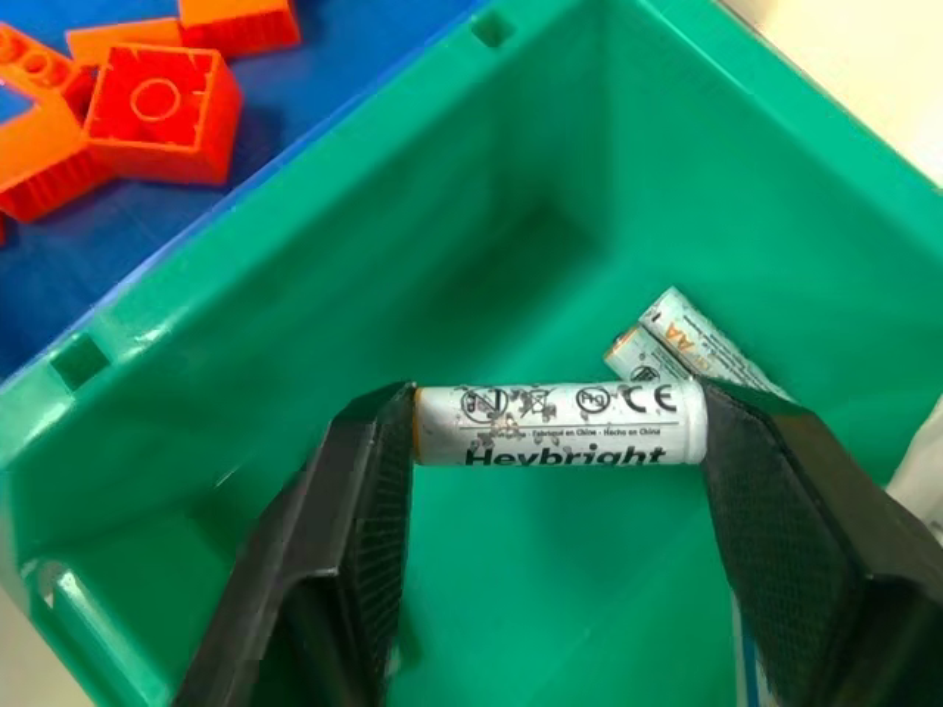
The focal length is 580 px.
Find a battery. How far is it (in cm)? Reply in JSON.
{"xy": [559, 423], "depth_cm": 9.8}
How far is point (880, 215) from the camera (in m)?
0.096
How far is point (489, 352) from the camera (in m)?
0.166
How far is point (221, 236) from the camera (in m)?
0.091
